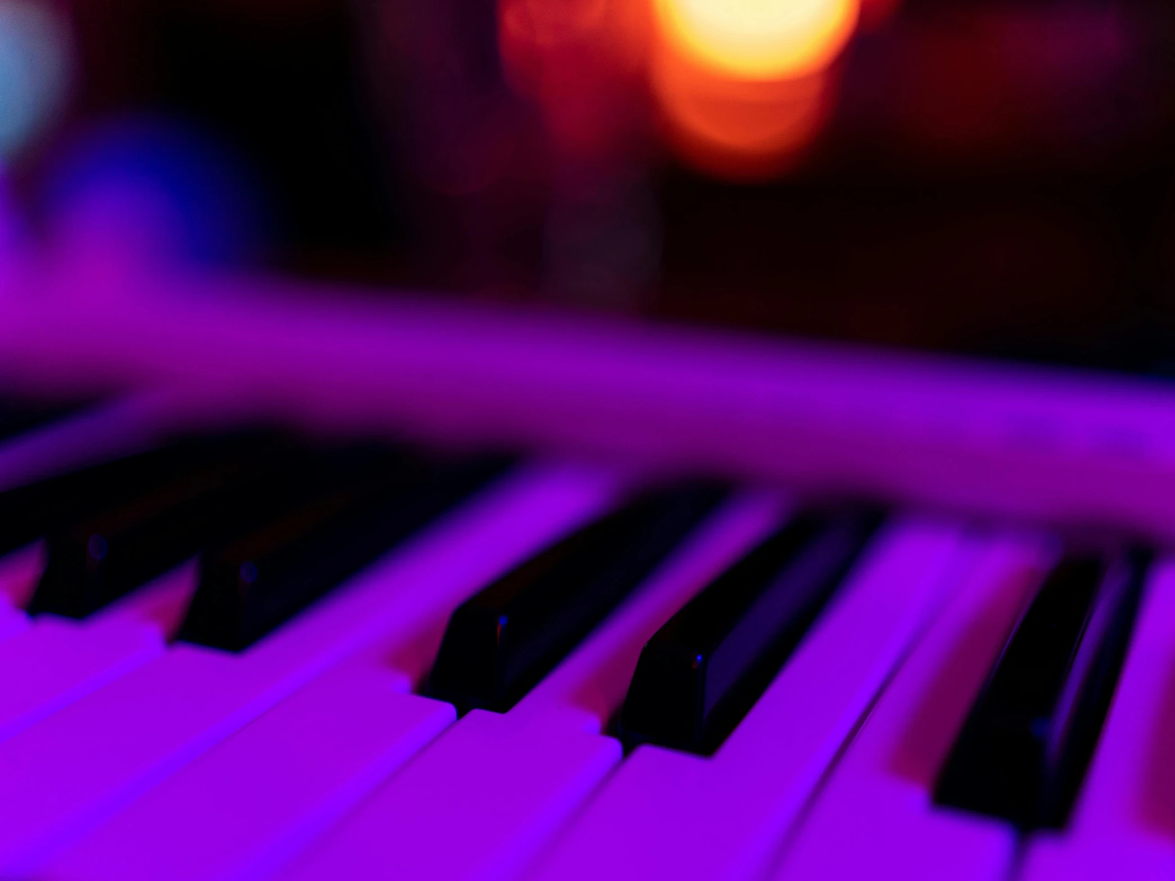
Point [633, 432] from the black piano key at [319, 547], distance? Measure in centimeters. 6.2 centimeters
Could you estimate how far the black piano key at [319, 547] is from the camera? Measure in centimeters. 28.8 centimeters
Is the gap between the camera and point [301, 738] smaller than 30 centimeters? Yes
In the actual world, point [183, 628] is how far from point [301, 738]? Measure in centimeters. 3.2 centimeters
Checking: how far is point [633, 432] from my camera right now? Measure in centimeters. 31.7 centimeters
Are the camera and point [183, 628] more than 45 centimeters apart? No
Tell me the distance from the camera to point [1140, 464]. Measure in centimeters. 29.5 centimeters
